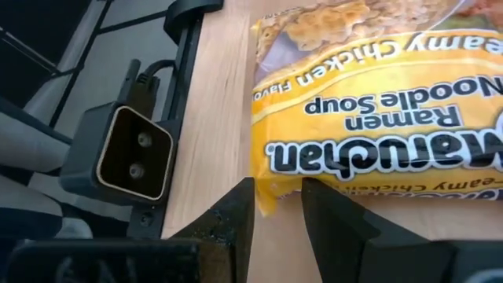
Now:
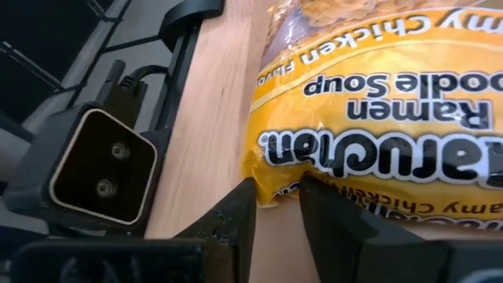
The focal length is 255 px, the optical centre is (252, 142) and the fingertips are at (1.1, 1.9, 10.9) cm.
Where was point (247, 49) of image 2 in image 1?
[247, 44]
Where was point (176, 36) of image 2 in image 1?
[180, 30]
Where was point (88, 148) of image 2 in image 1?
[121, 139]
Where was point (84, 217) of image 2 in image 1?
[122, 194]
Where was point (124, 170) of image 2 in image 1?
[148, 156]
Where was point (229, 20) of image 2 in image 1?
[229, 13]
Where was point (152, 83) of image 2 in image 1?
[162, 77]
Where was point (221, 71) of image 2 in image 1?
[223, 64]
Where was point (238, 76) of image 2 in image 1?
[240, 69]
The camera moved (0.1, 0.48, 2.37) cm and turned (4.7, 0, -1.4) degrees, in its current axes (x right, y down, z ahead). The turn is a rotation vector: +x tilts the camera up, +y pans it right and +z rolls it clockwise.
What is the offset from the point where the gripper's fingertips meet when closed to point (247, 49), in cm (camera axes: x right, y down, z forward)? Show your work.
Same point in image 1: (247, 44)
Lens distortion: small
With the camera's turn undone = (247, 44) rotated by (-4.7, 0, 1.4) degrees = (249, 67)
Disparity in y = 67 - 49 = 18 px
Pixels from centre = 67 - 142 = -75 px
Depth = (focal length * move down - pixels from centre * move ahead) / disparity = (255 * 0.48 - (-75) * 2.37) / 18 = (122.4 - (-177.75)) / 18 = 300.15 / 18 = 16.7 cm
Right of the camera = (x - centre x) * depth / focal length = (247 - 252) * 16.7 / 255 = -0.3 cm
Down from the camera = (y - centre y) * depth / focal length = (49 - 142) * 16.7 / 255 = -6.1 cm
Offset = (right, down, depth) - fingertips = (-0.3, -6.1, 16.7) - (1.1, 1.9, 10.9) = (-1.4, -8.0, 5.8) cm
Between the fingers? no
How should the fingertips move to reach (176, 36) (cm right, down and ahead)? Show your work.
Same point in image 1: (180, 30)
Lens distortion: small
With the camera's turn undone = (180, 30) rotated by (-4.7, 0, 1.4) degrees = (185, 52)
Disparity in y = 52 - 36 = 16 px
Pixels from centre = 52 - 142 = -90 px
Depth = (focal length * move down - pixels from centre * move ahead) / disparity = (255 * 0.48 - (-90) * 2.37) / 16 = (122.4 - (-213.3)) / 16 = 335.7 / 16 = 21.0 cm
Right of the camera = (x - centre x) * depth / focal length = (176 - 252) * 21.0 / 255 = -6.3 cm
Down from the camera = (y - centre y) * depth / focal length = (36 - 142) * 21.0 / 255 = -8.7 cm
Offset = (right, down, depth) - fingertips = (-6.3, -8.7, 21.0) - (1.1, 1.9, 10.9) = (-7.4, -10.6, 10.1) cm
Between the fingers? no
